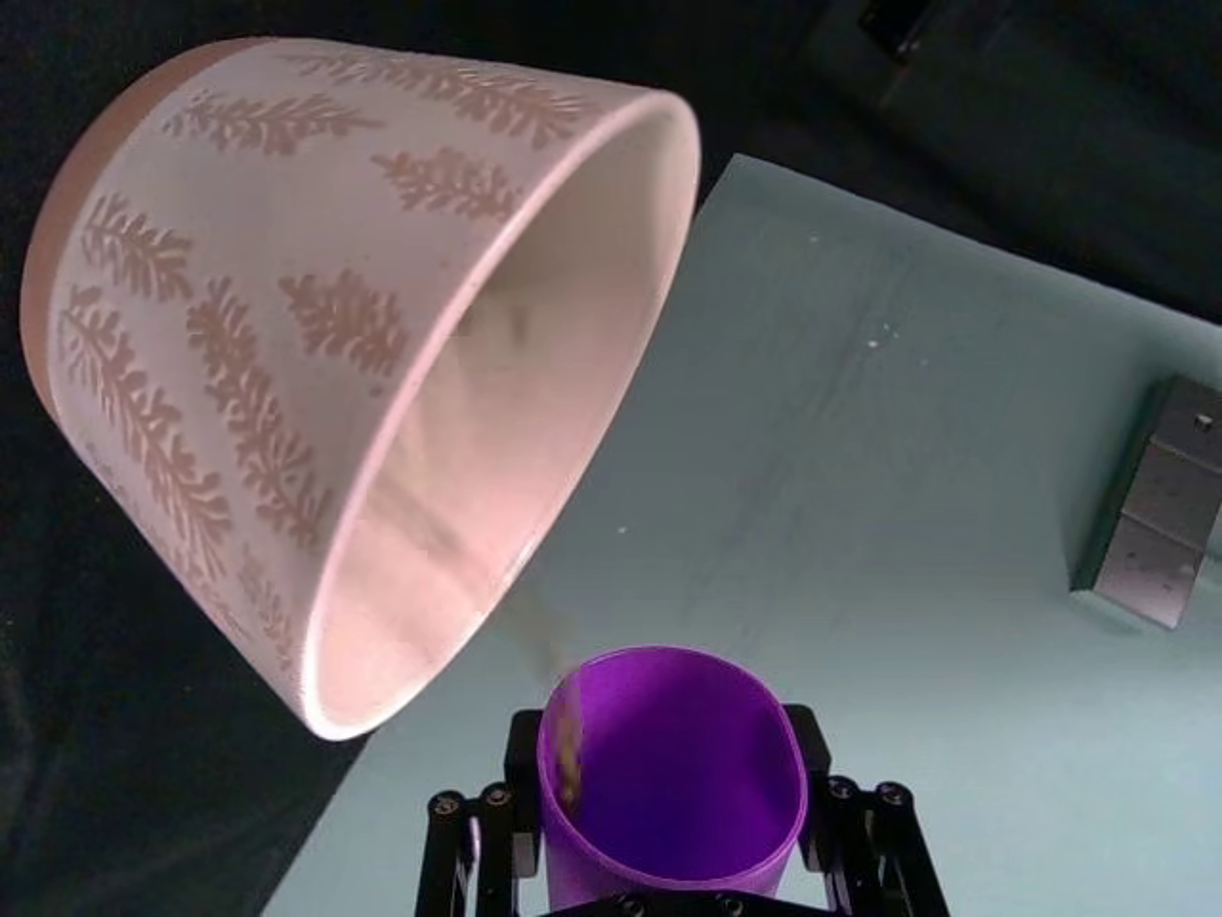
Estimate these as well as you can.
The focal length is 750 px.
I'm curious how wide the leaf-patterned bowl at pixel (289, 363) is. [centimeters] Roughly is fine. Around 9 cm across.
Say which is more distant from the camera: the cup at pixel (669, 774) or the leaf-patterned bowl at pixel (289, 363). I'd go with the cup.
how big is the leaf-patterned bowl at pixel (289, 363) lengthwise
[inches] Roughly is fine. About 5 in, I think.
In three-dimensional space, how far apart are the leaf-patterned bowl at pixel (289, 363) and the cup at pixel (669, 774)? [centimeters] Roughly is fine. Just about 12 cm.
